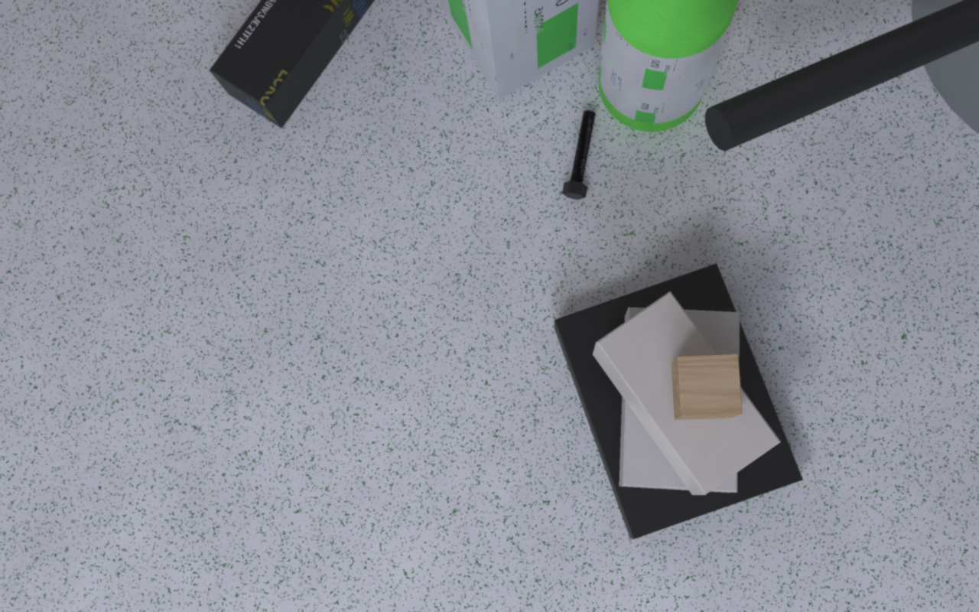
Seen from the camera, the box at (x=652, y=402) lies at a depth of 486 millimeters.
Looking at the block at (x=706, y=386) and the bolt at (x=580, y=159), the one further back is the bolt.
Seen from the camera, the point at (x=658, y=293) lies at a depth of 569 millimeters.
